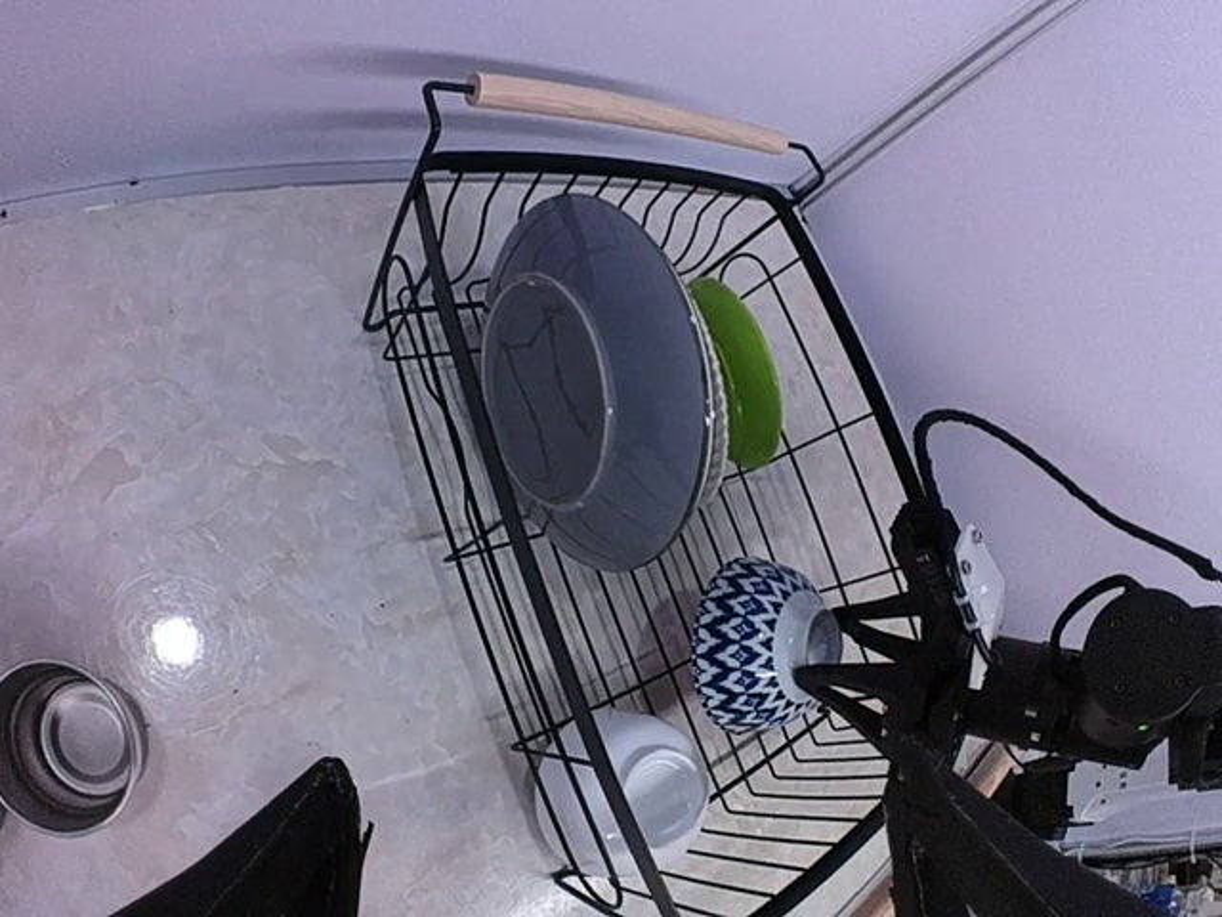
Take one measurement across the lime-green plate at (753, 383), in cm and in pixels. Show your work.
True span ≈ 13.3 cm
Edge pixels: (722, 282), (765, 463)
Span in the image = √((765 - 722)² + (463 - 282)²) = 186 px
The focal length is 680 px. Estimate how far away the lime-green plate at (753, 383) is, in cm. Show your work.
Distance from the camera = focal length · true span / span in the image = 680 · 13.3 / 186 = 48.6 cm
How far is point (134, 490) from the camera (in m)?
0.32
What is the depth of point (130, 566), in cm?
30.5
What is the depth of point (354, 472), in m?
0.40
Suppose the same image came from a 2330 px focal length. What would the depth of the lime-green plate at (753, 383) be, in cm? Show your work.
Distance from the camera = focal length · true span / span in the image = 2330 · 13.3 / 186 = 166.6 cm
